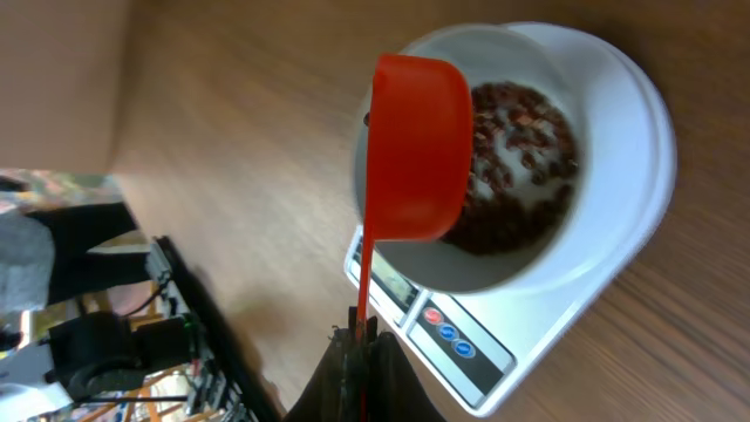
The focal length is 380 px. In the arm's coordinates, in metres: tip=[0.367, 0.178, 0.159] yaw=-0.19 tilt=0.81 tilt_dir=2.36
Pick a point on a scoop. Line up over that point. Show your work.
Scoop: at (420, 106)
Where the gripper would land: (503, 293)
Error right in the picture ≈ 0.005 m (as if seen from straight overhead; perspective puts the point's pixel left of the landing spot)
Error up in the picture ≈ 0.062 m
Picture right, in the arm's axes = (cos(yaw), sin(yaw)) = (cos(-0.19), sin(-0.19)) = (0.982, -0.189)
Picture up, in the arm's axes = (-sin(yaw), cos(yaw)) = (0.189, 0.982)
Move = error right · picture right + error up · picture up = 0.005 · (0.982, -0.189) + 0.062 · (0.189, 0.982) = (0.017, 0.060) m
New position = tip + move = (0.367, 0.178) + (0.017, 0.060) = (0.384, 0.238) m
Length of the move = √(0.017² + 0.060²) = 0.062 m
Lined up before the move (within 0.02 m)? 0.062 ≥ 0.02, so no
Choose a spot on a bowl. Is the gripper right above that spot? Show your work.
Bowl: at (496, 56)
Where the gripper would land: (503, 293)
Error right in the picture ≈ -0.011 m
Error up in the picture ≈ 0.106 m
Picture right, in the arm's axes = (cos(yaw), sin(yaw)) = (cos(-0.19), sin(-0.19)) = (0.982, -0.189)
Picture up, in the arm's axes = (-sin(yaw), cos(yaw)) = (0.189, 0.982)
Move = error right · picture right + error up · picture up = -0.011 · (0.982, -0.189) + 0.106 · (0.189, 0.982) = (0.009, 0.106) m
New position = tip + move = (0.367, 0.178) + (0.009, 0.106) = (0.376, 0.284) m
Length of the move = √(0.009² + 0.106²) = 0.106 m
Lined up (within 0.02 m)? 0.106 ≥ 0.02, so no
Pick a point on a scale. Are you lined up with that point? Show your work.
Scale: at (481, 335)
Where the gripper would land: (503, 293)
Error right in the picture ≈ -0.041 m
Error up in the picture ≈ -0.043 m
Picture right, in the arm's axes = (cos(yaw), sin(yaw)) = (cos(-0.19), sin(-0.19)) = (0.982, -0.189)
Picture up, in the arm's axes = (-sin(yaw), cos(yaw)) = (0.189, 0.982)
Move = error right · picture right + error up · picture up = -0.041 · (0.982, -0.189) + (-0.043) · (0.189, 0.982) = (-0.048, -0.034) m
New position = tip + move = (0.367, 0.178) + (-0.048, -0.034) = (0.319, 0.144) m
Length of the move = √((-0.048)² + (-0.034)²) = 0.059 m
Lined up (within 0.02 m)? 0.059 ≥ 0.02, so no
